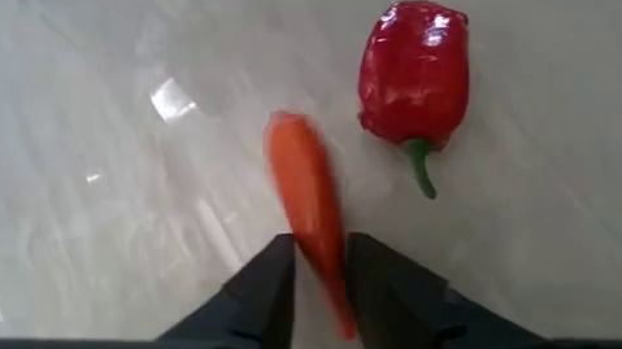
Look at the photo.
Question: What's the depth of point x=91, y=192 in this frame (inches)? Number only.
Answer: 4.9

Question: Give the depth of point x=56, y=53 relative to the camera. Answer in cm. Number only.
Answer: 13.5

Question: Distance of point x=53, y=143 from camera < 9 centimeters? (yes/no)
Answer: no

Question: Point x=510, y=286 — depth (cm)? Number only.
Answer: 10.6

